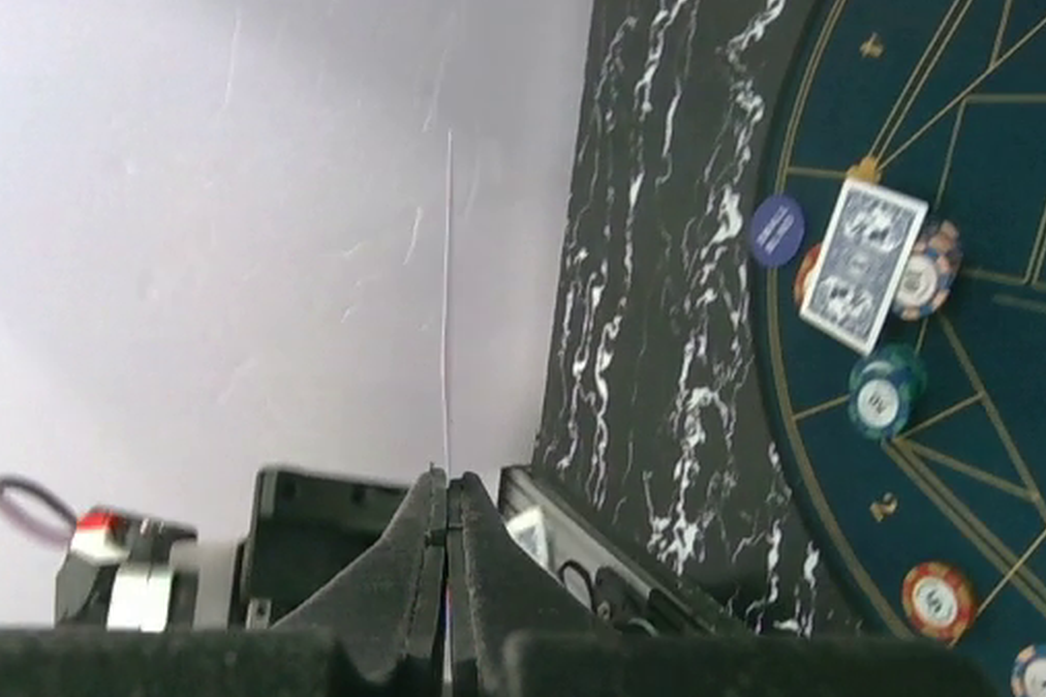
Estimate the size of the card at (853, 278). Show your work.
Real size ~ 9.0 cm
Edges: (832, 336), (887, 189)
Size in pixels = sqrt((887 - 832)**2 + (336 - 189)**2) = 157 px
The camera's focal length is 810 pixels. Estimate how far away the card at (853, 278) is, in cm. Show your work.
Depth = focal length * real size / size in pixels = 810 * 9.0 / 157 = 46.4 cm
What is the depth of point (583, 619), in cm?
8.3
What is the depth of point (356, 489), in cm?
37.9
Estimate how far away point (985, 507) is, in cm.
42.6
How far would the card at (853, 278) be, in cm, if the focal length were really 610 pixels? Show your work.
Depth = focal length * real size / size in pixels = 610 * 9.0 / 157 = 35.0 cm
